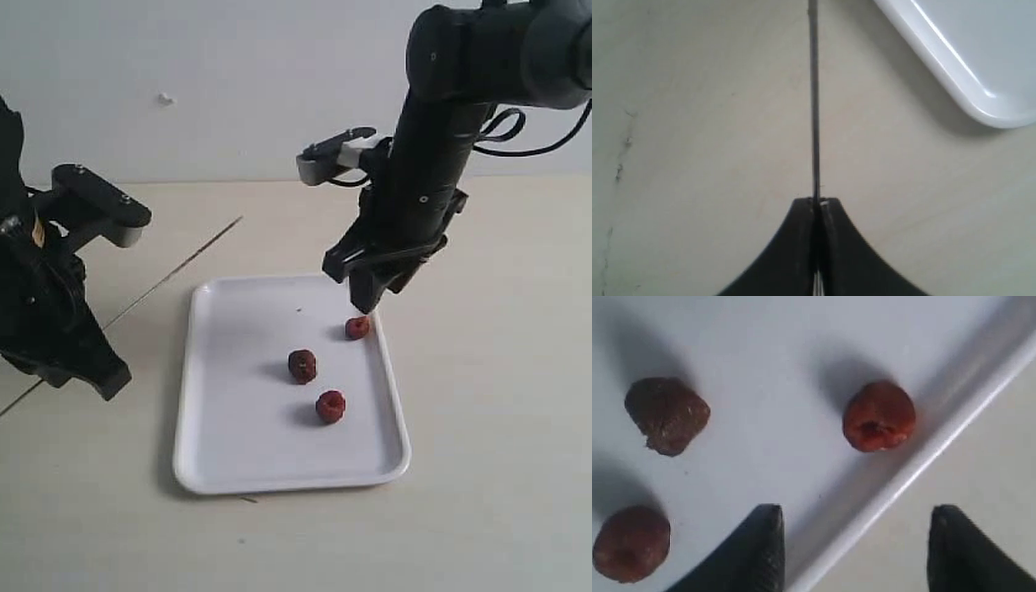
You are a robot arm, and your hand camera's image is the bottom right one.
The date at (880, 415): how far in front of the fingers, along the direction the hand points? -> 5.3 cm.
